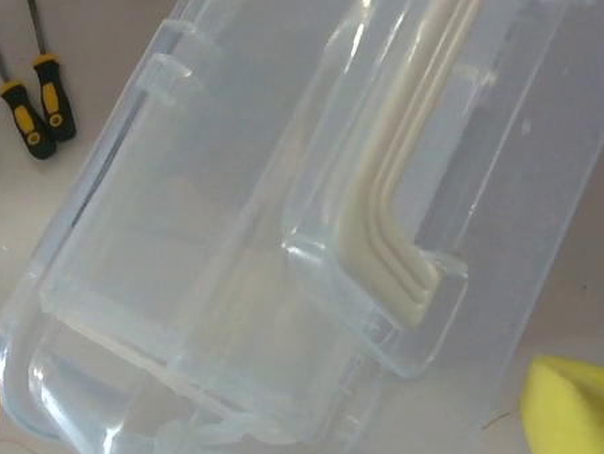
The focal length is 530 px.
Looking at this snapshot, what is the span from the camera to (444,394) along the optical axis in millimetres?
301

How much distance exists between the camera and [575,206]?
31.2 cm

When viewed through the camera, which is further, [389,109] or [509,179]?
[509,179]

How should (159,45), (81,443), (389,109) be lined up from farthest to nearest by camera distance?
(159,45), (81,443), (389,109)

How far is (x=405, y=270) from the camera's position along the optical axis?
145 millimetres

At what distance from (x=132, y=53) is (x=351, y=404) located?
0.26m

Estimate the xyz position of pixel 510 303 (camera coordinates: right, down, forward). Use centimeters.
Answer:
(11.4, 4.2, 30.6)

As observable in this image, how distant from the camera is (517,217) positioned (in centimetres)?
31.2

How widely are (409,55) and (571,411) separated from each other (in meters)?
0.08

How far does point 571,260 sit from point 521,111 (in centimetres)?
9.0

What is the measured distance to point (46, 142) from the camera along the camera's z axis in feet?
1.04

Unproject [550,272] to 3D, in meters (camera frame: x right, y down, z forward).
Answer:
(0.137, 0.025, 0.308)

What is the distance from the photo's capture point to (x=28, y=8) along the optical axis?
1.142ft

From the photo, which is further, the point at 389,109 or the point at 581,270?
the point at 581,270

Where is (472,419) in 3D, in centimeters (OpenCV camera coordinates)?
(9.1, 10.3, 29.9)

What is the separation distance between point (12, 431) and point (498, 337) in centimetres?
28.6

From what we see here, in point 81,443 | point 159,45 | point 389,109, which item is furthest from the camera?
point 159,45

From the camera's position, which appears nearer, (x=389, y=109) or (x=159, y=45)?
(x=389, y=109)

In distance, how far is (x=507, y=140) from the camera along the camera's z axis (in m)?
0.32

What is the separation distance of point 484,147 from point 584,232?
0.234ft

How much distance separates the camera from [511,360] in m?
0.30

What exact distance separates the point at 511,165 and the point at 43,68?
30.0 centimetres

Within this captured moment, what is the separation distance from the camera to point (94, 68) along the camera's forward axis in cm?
33.9
